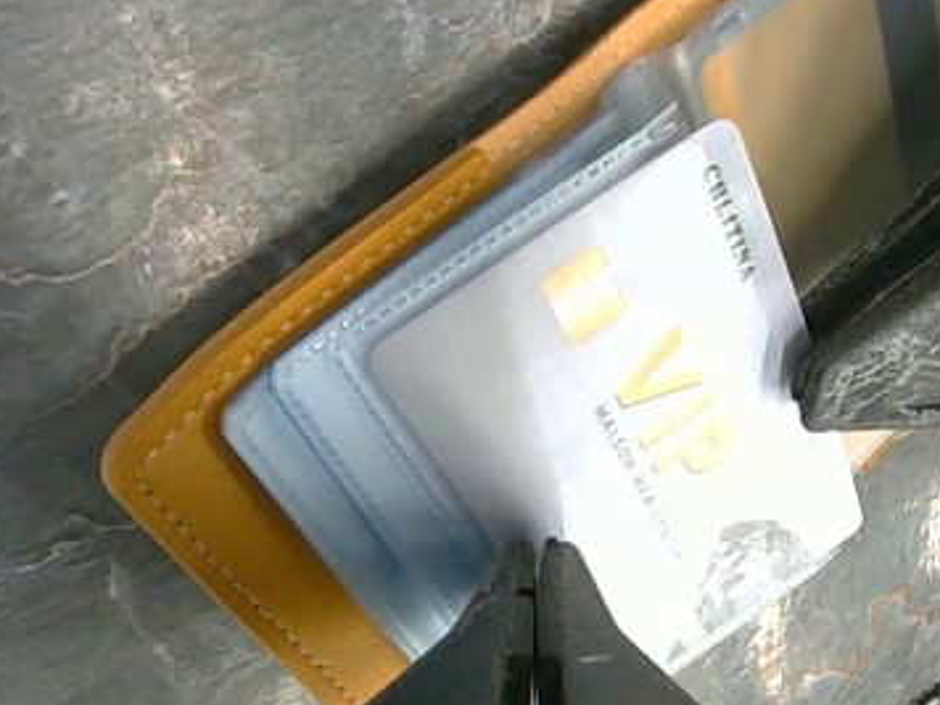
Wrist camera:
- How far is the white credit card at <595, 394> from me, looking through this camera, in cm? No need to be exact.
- ~14 centimeters
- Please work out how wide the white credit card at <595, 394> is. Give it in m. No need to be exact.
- ~0.06 meters
